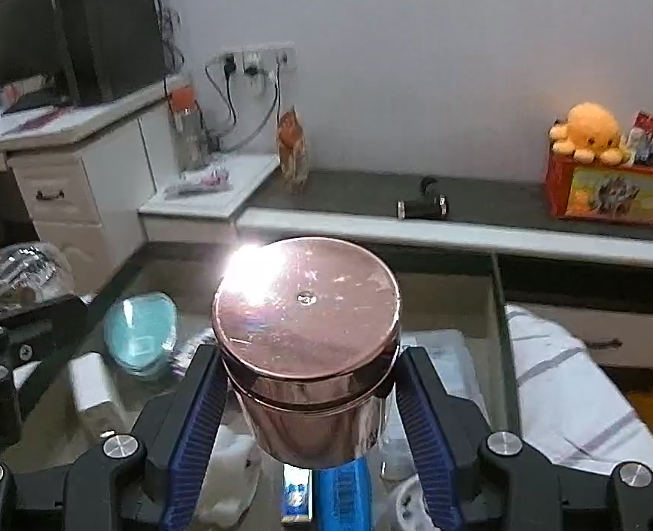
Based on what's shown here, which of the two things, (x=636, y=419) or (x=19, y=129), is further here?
(x=19, y=129)

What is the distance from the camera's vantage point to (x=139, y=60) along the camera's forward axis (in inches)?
46.63

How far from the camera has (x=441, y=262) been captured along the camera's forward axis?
0.33m

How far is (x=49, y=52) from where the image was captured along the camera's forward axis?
4.108 feet

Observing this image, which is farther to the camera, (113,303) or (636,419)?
(113,303)

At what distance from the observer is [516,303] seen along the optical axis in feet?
3.39

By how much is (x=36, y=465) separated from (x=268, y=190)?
44.72 inches

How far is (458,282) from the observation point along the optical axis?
0.33m

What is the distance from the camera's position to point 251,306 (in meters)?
0.11

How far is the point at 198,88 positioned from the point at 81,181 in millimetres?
542

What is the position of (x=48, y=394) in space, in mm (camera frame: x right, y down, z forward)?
(-179, 86, 255)

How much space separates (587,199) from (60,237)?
141.0 cm

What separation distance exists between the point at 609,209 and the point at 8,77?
2.04 m

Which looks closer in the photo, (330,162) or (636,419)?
(636,419)

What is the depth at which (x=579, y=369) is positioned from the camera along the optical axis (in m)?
0.28

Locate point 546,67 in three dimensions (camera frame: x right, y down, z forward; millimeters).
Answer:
(601, -525, 1074)

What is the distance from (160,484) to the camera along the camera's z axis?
0.07 m

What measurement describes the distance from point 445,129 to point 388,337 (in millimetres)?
1259

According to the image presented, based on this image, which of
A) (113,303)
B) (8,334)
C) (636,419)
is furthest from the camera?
(113,303)

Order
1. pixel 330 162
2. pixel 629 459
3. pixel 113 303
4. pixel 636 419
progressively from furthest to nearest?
pixel 330 162 → pixel 113 303 → pixel 636 419 → pixel 629 459

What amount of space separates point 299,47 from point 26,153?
821 mm

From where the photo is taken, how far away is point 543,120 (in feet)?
3.79

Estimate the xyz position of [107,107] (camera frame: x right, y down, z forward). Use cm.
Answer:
(-57.7, -41.4, 107.9)
